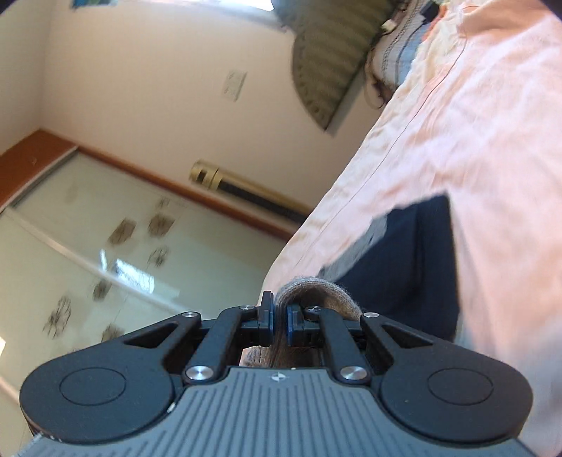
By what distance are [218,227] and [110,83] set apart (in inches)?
47.39

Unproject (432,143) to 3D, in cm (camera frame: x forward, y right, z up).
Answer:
(27.7, 19.7, 11.5)

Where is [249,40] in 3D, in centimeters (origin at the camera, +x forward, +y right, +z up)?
(100.7, -13.9, 93.3)

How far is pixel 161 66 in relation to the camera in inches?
44.10

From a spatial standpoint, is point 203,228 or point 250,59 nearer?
point 250,59

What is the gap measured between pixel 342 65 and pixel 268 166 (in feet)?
2.234

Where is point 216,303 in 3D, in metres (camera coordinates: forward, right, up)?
(1.236, -0.303, -0.342)

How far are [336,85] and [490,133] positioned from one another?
106.3cm

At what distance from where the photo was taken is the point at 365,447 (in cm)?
3.4

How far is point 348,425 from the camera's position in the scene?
41 mm

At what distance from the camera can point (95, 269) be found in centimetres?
104.3

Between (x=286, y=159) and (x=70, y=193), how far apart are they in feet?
4.467

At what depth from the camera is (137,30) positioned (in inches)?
38.10

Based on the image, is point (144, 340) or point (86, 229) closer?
point (144, 340)

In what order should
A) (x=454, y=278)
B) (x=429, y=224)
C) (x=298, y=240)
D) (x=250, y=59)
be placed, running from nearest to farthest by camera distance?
(x=454, y=278) < (x=429, y=224) < (x=298, y=240) < (x=250, y=59)

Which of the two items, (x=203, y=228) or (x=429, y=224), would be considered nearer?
(x=429, y=224)

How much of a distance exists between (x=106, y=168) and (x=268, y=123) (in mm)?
1182

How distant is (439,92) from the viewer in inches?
10.97

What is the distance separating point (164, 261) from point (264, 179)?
716mm

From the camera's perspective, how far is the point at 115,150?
1.496 metres

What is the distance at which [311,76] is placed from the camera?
1.050 metres

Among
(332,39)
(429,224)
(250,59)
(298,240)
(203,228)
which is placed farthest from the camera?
(203,228)

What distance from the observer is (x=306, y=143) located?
130.3cm
